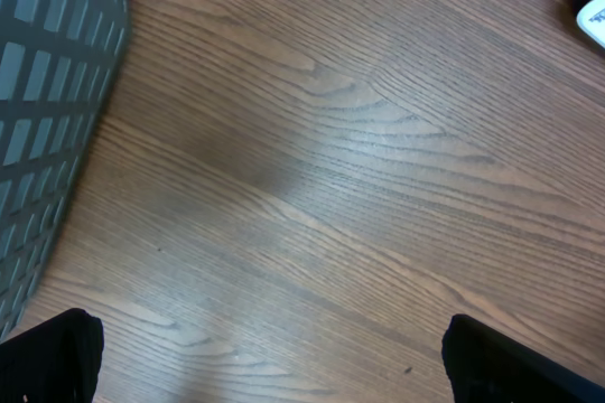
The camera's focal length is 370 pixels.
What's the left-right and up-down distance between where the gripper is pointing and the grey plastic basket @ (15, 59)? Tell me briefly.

113 millimeters left and 59 millimeters up should do it.

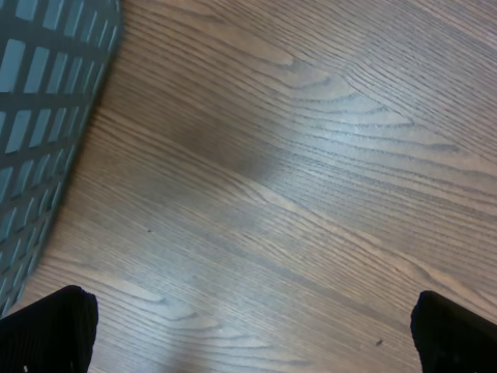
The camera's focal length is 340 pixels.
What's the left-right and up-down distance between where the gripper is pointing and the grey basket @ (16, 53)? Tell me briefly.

113 millimeters left and 60 millimeters up should do it.

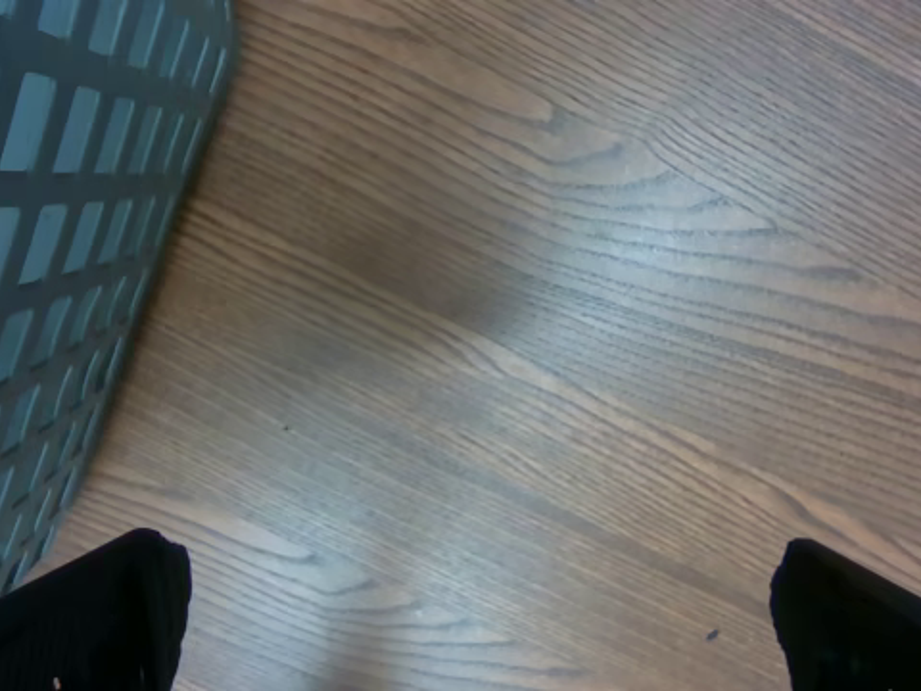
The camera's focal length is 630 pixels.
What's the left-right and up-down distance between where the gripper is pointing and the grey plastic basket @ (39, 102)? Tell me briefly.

113 millimeters left and 59 millimeters up should do it.

